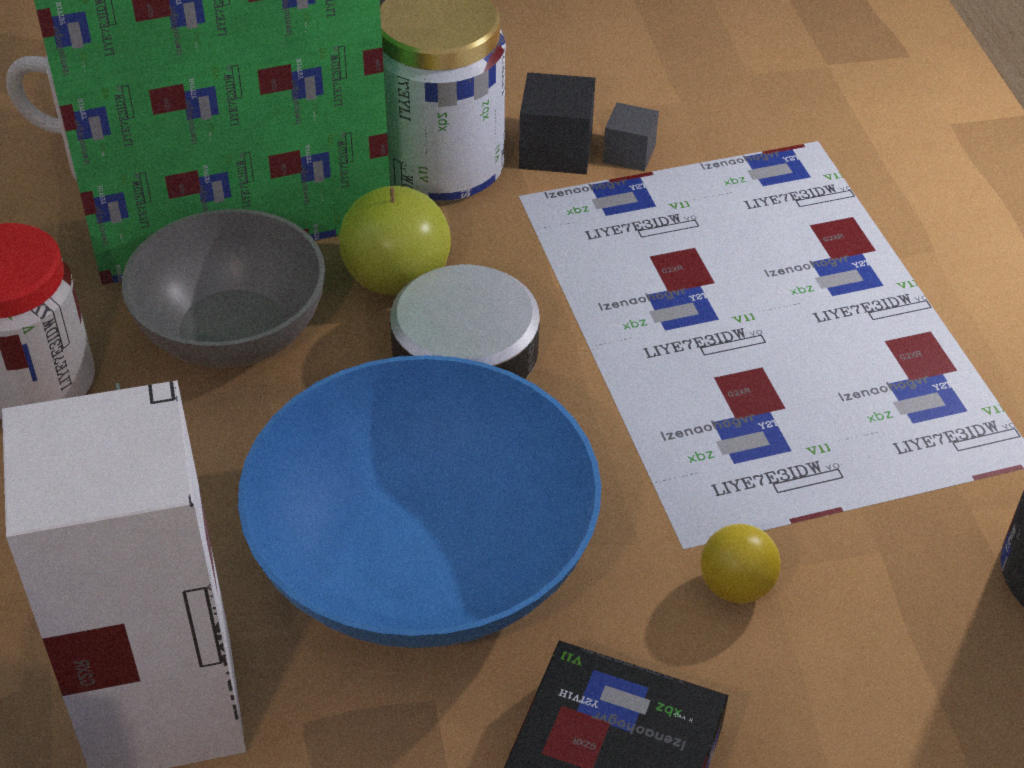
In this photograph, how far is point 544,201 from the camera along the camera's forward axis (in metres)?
1.020

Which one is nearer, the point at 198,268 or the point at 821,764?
the point at 821,764

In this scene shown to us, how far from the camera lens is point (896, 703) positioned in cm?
76.6

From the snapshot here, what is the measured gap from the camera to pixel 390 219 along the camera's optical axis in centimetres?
91.6

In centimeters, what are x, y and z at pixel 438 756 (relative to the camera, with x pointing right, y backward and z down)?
(-3.4, -74.3, 17.4)

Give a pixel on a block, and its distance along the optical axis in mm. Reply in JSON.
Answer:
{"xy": [630, 136], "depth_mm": 1026}

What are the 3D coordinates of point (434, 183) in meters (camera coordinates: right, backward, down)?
(-0.049, -1.000, -0.126)

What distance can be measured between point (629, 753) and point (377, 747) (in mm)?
121

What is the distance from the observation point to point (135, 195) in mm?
922

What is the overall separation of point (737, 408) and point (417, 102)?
267mm

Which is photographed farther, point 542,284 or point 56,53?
point 542,284

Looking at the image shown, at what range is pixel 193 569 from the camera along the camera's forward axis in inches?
25.10

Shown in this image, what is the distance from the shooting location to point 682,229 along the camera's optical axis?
1.003 m

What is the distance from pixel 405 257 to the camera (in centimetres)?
91.7

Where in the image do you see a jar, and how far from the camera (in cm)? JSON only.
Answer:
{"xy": [444, 95], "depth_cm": 95.2}

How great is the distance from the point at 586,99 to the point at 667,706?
0.441m

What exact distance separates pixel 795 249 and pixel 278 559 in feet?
1.299

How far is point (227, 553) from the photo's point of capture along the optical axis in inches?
32.42
